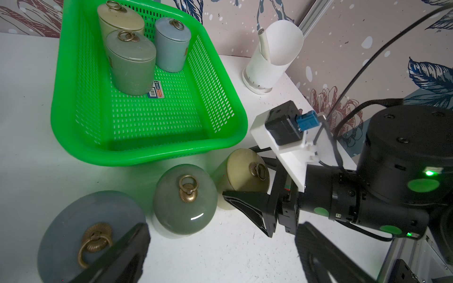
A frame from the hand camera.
(1) If we only count the gripper's forward direction, how far is the blue-grey glazed cylindrical canister at x=73, y=220 from the fingertips? (in cm) Number only.
Solution: 3.3
(2) Operator check: the bright green perforated plastic basket at x=146, y=156 left or right of TCP?
Solution: left
(3) What would it take, sideways and vertically, for the arm to point at the small barcode label at x=155, y=90? (in cm) Number only. Positive means right and down.
Solution: -15.5, -1.5
(4) I need to center on the cream glazed cylindrical canister at x=245, y=171. Shift left or right?
Solution: right
(5) How much distance separates the camera from the cream glazed cylindrical canister at x=245, y=171? (in cm) Number only.
Solution: 24.0
(6) If the jaws kept going straight ahead, would they pass within 4 centimeters of the sage-green glazed cylindrical canister at x=186, y=210? Yes or no?
Solution: no
(7) Would you need to slide right to line up with the blue-grey glazed cylindrical canister at x=73, y=220? Yes or no?
Solution: no
